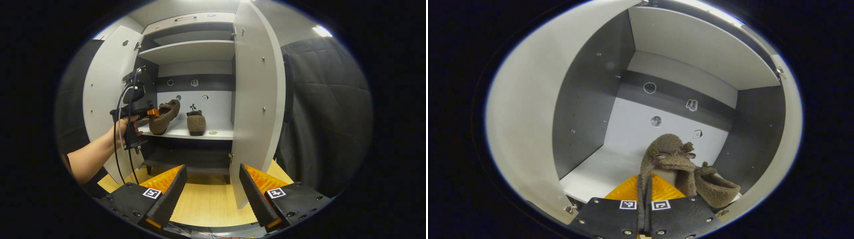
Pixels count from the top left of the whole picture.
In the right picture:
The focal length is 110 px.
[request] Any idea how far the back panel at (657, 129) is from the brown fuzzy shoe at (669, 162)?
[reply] 265mm
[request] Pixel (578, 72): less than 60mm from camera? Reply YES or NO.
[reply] NO
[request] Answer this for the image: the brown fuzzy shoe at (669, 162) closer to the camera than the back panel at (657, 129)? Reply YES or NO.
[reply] YES
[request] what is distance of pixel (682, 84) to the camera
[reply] 372mm
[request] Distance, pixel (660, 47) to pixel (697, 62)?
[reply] 157mm
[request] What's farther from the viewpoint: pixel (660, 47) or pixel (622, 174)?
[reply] pixel (660, 47)
